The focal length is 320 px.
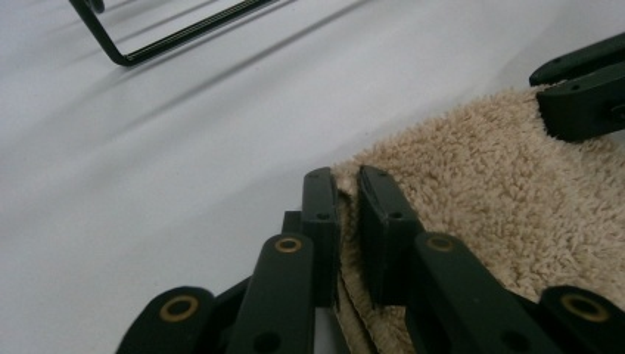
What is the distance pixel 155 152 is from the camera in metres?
0.11

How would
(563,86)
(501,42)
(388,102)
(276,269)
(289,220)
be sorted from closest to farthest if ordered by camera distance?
(276,269) → (289,220) → (563,86) → (388,102) → (501,42)

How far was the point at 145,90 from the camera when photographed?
0.399 feet

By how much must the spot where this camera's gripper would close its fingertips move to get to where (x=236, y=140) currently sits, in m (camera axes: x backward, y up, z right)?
(-0.006, 0.020, -0.038)

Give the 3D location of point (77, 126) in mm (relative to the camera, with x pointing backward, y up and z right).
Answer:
(-113, 18, -83)

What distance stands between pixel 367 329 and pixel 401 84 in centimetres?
10.2

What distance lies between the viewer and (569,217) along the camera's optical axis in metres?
0.10

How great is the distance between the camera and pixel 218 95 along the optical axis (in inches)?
4.93

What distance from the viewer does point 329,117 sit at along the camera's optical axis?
0.13 m

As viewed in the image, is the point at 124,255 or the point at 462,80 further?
the point at 462,80

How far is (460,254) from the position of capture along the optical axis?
6.1 cm

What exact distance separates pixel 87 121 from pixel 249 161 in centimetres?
6.0

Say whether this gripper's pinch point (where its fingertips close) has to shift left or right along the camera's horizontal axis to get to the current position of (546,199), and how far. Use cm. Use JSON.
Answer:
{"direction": "right", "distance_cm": 6.1}

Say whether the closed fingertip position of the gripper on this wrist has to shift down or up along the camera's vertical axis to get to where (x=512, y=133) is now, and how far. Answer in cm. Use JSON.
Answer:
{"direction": "up", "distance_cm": 2.1}

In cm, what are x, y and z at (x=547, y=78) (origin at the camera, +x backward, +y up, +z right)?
(-12.7, 3.9, 9.5)

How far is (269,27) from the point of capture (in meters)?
0.14

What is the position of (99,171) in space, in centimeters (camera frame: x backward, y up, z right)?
(-10.7, 0.2, -7.2)

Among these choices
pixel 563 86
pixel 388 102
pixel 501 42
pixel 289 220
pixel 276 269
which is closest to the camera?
pixel 276 269

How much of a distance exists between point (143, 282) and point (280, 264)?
0.06 m

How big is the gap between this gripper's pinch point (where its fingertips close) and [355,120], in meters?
0.03

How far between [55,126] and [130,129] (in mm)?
25

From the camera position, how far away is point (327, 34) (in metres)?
0.14

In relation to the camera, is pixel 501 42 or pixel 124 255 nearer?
pixel 124 255

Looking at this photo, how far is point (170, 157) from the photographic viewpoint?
4.44 inches

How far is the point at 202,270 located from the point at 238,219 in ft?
0.06

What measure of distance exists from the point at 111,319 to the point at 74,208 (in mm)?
37

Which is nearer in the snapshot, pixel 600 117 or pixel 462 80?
pixel 600 117
